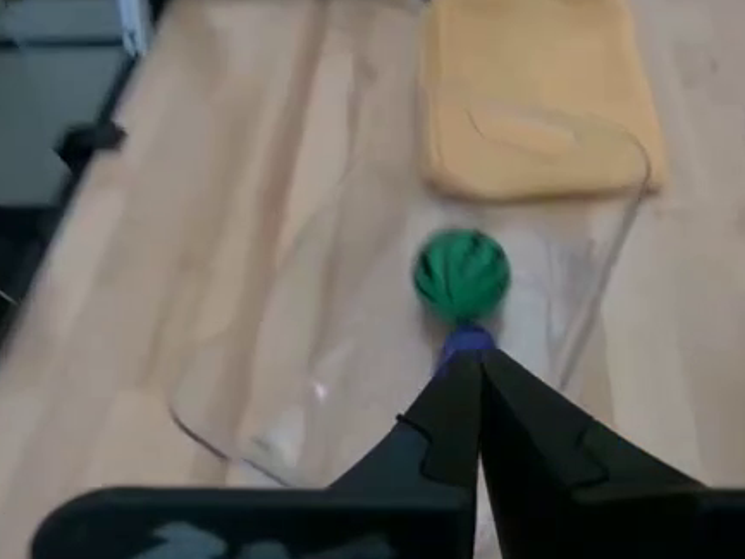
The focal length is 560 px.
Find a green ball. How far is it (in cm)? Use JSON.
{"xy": [461, 264], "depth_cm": 33.5}
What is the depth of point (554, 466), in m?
0.061
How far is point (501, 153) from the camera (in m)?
0.433
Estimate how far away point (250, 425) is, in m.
0.351
